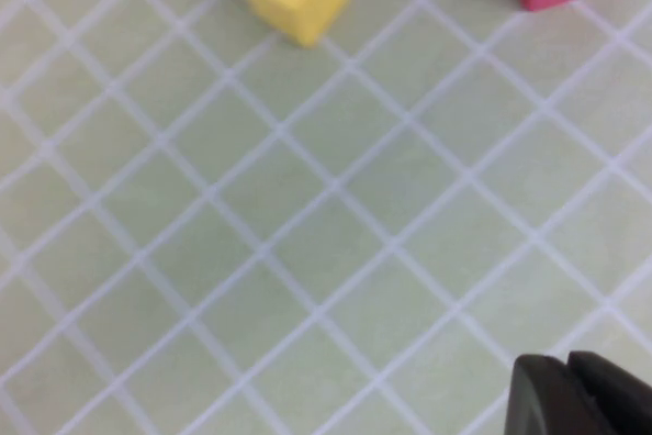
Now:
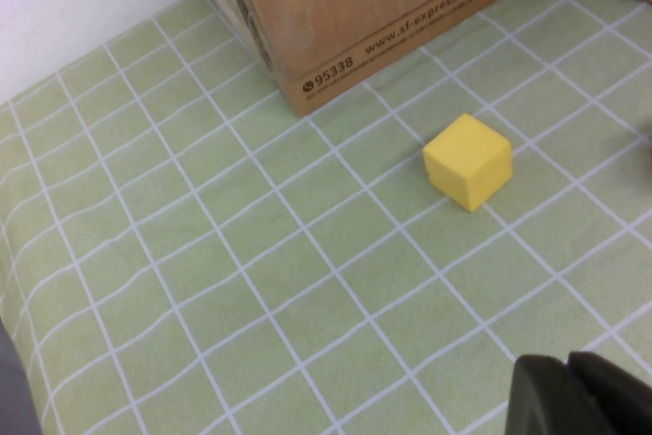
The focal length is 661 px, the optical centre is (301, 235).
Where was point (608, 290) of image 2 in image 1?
[461, 127]
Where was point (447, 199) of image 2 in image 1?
[277, 34]
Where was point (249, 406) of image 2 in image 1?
[84, 314]
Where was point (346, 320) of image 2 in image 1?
[180, 198]
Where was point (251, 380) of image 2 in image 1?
[81, 284]
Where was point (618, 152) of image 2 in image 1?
out of view
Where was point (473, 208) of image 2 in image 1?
[308, 43]
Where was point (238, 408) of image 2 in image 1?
[71, 317]
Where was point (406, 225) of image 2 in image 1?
[235, 71]
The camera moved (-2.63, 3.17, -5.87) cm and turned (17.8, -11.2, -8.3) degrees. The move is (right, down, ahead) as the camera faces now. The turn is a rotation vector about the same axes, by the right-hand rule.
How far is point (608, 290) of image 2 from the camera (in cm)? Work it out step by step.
Match in image 1: (461, 127)
Lens distortion: small
With the camera's turn undone = (461, 127) rotated by (-17.8, 11.2, 8.3) degrees = (608, 370)
Parallax in y = 370 - 290 = 80 px
Pixels from centre = 370 - 235 = 135 px
Depth = (focal length * move down - pixels from centre * move ahead) / parallax = (661 * 3.17 - 135 * (-5.87)) / 80 = (2095.37 - (-792.45)) / 80 = 2887.82 / 80 = 36.1 cm
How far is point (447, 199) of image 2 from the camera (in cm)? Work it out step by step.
Match in image 1: (277, 34)
Lens distortion: small
With the camera's turn undone = (277, 34) rotated by (-17.8, 11.2, 8.3) degrees = (420, 252)
Parallax in y = 252 - 199 = 53 px
Pixels from centre = 252 - 235 = 17 px
Depth = (focal length * move down - pixels from centre * move ahead) / parallax = (661 * 3.17 - 17 * (-5.87)) / 53 = (2095.37 - (-99.79)) / 53 = 2195.16 / 53 = 41.4 cm
